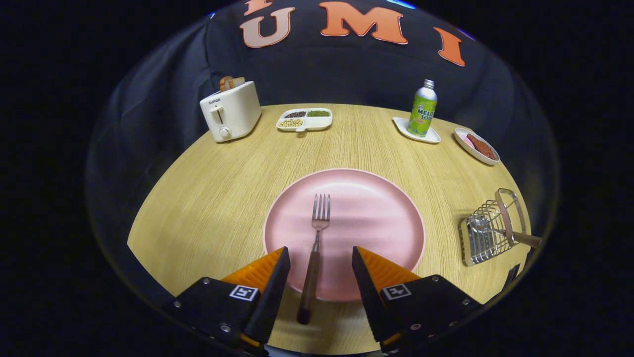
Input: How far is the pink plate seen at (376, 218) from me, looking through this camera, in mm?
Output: 224 millimeters
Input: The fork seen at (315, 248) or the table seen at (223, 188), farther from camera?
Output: the table
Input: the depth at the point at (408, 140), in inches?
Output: 15.4 inches
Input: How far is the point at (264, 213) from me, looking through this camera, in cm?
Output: 24.1 centimeters
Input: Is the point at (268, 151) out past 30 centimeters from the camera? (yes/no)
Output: yes
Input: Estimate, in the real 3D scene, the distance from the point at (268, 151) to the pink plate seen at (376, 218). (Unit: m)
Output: 0.296 meters
